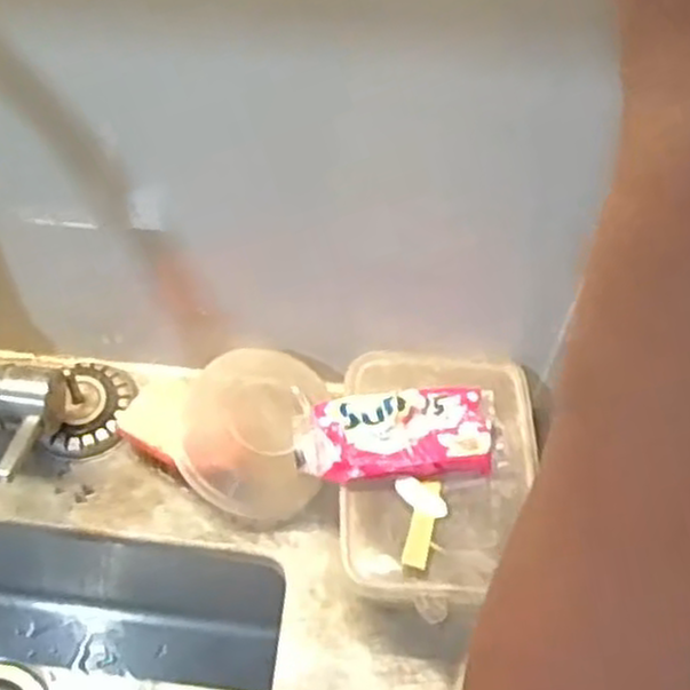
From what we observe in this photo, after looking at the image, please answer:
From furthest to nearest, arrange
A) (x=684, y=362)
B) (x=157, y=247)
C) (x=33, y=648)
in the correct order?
(x=33, y=648)
(x=157, y=247)
(x=684, y=362)

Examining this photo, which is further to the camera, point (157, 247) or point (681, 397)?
point (157, 247)

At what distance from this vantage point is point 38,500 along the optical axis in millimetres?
596

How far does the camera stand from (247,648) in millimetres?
806

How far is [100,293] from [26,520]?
165 mm

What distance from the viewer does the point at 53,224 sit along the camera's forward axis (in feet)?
1.87

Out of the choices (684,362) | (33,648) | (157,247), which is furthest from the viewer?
(33,648)

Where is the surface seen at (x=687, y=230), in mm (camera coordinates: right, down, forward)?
(57, -19, 163)

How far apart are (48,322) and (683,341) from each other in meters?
0.54

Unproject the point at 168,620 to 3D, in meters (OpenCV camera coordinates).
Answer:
(-0.159, 0.249, 0.791)

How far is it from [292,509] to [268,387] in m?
0.09

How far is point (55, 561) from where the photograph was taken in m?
0.76

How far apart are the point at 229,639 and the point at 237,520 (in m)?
0.25

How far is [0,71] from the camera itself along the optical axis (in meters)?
0.46

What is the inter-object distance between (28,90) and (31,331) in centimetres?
23.1

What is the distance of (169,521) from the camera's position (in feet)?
1.96

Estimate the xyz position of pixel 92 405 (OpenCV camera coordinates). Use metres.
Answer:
(-0.180, 0.043, 0.631)

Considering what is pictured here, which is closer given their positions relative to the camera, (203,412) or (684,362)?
(684,362)

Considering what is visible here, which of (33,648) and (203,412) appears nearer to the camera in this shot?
(203,412)

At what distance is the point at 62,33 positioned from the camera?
44.3cm

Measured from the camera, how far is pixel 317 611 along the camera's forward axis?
572mm

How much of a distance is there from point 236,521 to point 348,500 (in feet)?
0.30

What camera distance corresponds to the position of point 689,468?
18.9cm
